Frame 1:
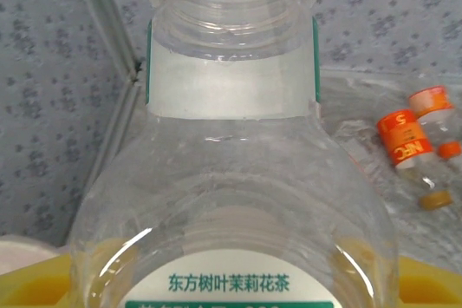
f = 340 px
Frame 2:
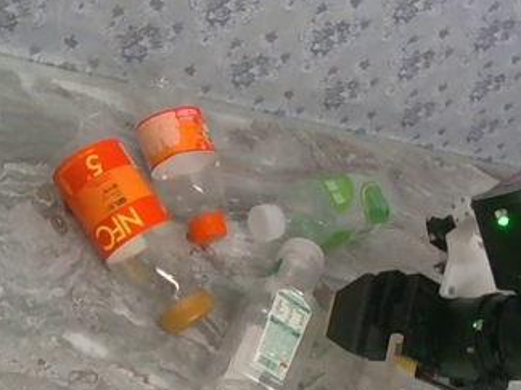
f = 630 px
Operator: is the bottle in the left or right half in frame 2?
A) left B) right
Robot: A
